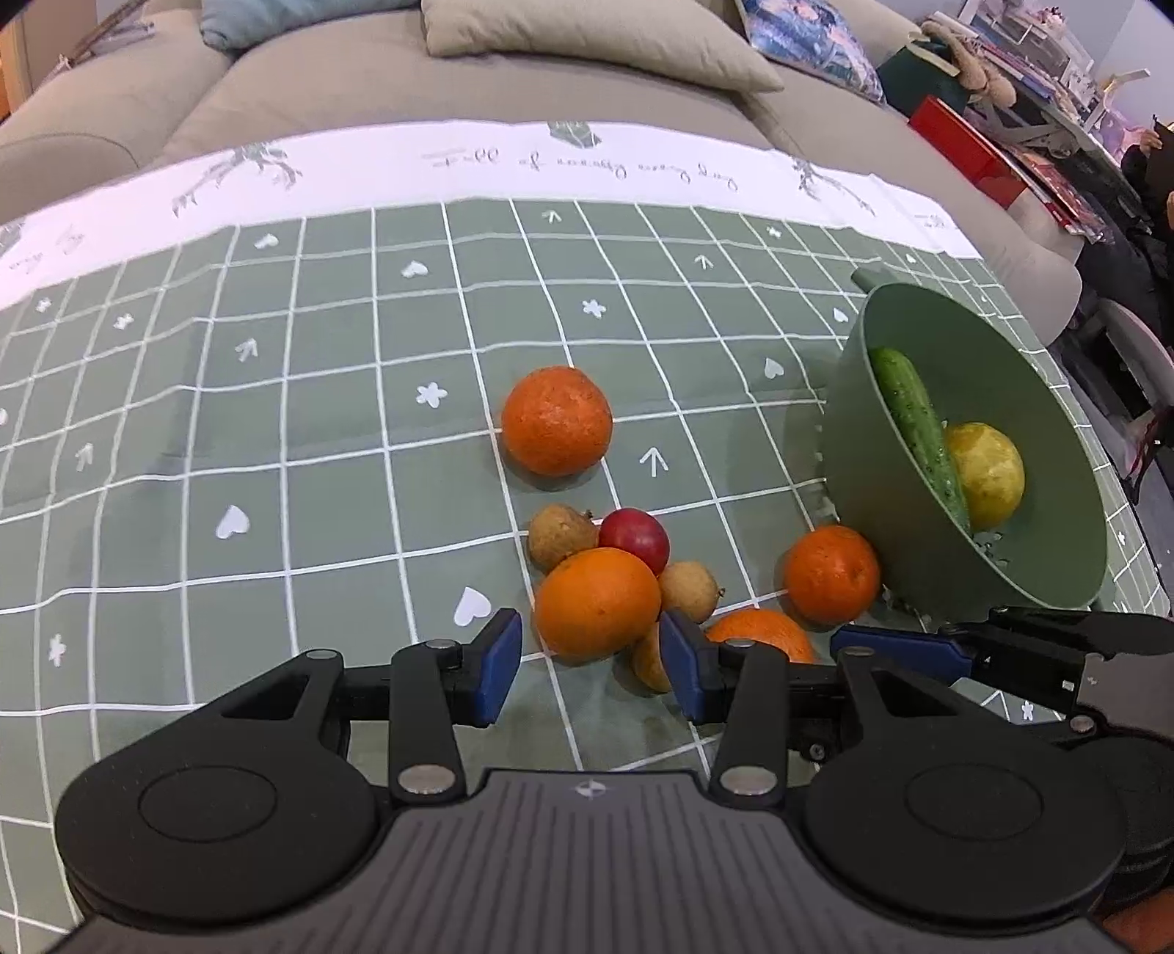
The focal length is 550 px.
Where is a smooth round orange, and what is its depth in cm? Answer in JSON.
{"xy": [556, 419], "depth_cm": 21.0}
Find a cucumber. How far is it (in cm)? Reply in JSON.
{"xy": [902, 389], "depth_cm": 25.5}
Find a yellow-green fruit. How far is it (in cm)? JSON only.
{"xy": [988, 461], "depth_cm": 23.8}
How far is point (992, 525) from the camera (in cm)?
24.6
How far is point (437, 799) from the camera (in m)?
0.057
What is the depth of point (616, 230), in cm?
34.6
